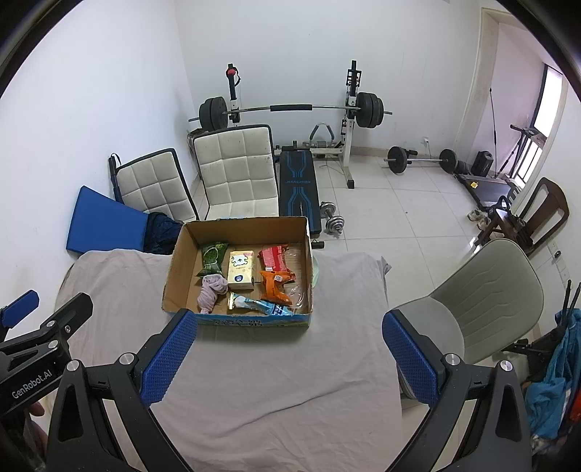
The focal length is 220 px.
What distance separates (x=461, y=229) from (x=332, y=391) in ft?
6.140

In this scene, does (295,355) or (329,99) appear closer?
(295,355)

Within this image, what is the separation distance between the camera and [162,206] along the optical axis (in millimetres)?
1058

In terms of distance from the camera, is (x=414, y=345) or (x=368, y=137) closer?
(x=414, y=345)

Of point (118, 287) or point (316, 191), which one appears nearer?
point (118, 287)

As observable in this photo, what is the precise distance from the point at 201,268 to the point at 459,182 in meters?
2.685

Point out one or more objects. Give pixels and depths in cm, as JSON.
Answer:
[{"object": "pink cloth", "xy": [211, 291], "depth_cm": 49.8}, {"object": "red packet", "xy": [274, 256], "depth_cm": 56.7}, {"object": "cloth-covered table", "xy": [276, 381], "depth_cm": 41.6}, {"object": "blue packet", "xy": [263, 307], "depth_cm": 49.6}, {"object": "barbell rack", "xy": [291, 108], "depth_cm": 154.3}, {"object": "open cardboard box", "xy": [180, 261], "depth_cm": 52.6}]

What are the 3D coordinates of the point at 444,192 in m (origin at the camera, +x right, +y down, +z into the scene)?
(1.570, -0.518, 1.840)

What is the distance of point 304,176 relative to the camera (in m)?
1.690

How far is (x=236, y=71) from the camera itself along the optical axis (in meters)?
1.328

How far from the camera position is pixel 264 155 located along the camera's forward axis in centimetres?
103.0

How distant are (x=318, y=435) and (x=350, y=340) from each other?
9.07 inches

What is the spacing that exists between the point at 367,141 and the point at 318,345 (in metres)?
2.172

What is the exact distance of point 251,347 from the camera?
0.467m

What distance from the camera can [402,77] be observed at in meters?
1.435

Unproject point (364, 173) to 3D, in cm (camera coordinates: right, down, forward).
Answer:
(71.4, -67.0, 199.7)

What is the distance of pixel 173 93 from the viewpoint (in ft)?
4.382

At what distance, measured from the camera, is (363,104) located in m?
1.427
